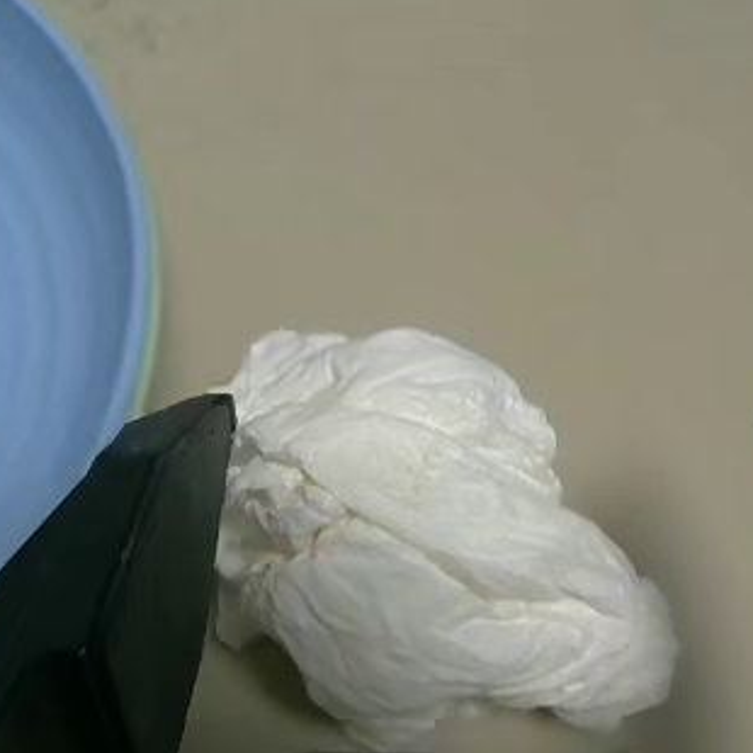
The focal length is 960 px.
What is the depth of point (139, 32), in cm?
20.9
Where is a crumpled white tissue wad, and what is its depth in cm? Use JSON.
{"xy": [436, 530], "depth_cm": 11.7}
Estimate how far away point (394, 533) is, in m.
0.117
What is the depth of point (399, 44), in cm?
22.0
